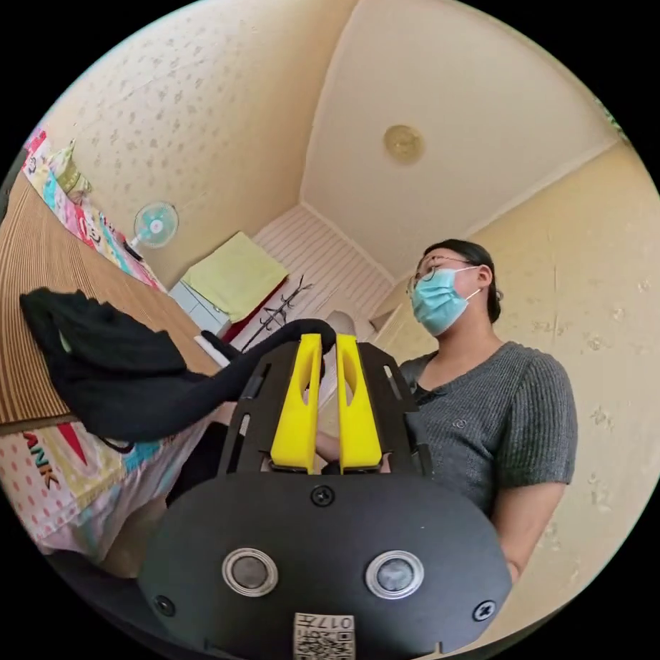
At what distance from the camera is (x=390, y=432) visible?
0.07m

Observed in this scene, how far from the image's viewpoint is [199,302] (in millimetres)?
2109

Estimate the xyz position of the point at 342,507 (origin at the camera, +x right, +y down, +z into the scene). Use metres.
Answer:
(0.003, 0.046, 0.040)

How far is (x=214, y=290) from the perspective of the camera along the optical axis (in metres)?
2.19

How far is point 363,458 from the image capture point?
0.06 m

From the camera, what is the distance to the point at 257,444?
2.46 inches

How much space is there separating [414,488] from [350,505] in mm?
19

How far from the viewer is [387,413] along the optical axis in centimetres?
7.5

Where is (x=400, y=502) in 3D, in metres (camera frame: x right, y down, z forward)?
(0.019, 0.046, 0.040)

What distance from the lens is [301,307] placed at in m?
2.84

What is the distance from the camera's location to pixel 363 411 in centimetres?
7.6

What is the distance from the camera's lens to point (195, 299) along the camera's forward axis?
6.902ft

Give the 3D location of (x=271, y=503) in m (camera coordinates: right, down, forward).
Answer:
(-0.016, 0.046, 0.041)
